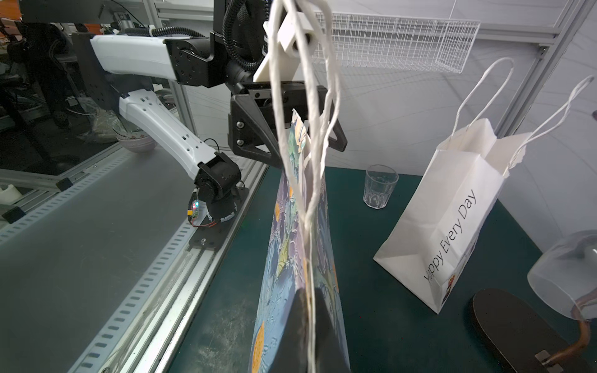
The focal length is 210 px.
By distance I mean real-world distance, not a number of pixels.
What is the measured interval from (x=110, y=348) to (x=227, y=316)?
0.546ft

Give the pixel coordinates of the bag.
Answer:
(290,258)

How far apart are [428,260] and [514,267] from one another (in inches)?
10.57

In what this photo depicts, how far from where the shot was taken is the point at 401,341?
13.81 inches

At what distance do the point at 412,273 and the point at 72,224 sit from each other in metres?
0.755

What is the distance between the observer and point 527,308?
391mm

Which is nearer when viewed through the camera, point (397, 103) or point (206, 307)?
point (206, 307)

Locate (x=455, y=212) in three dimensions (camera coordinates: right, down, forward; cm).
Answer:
(23.1, 4.4, 32.3)

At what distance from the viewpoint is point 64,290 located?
37.5cm

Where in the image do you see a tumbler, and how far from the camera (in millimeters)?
(380,187), 551 millimeters

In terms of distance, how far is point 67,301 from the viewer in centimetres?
36.2

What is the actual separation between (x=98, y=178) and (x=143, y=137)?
16.5 cm

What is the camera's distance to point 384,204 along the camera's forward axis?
1.915 feet

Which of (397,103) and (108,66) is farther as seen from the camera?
(397,103)

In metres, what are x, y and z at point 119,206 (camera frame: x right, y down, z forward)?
(-0.477, 0.058, 0.535)

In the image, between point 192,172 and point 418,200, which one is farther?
point 192,172

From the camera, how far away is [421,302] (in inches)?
15.81

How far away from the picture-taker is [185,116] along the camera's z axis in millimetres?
731

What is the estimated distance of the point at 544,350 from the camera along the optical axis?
0.338 meters
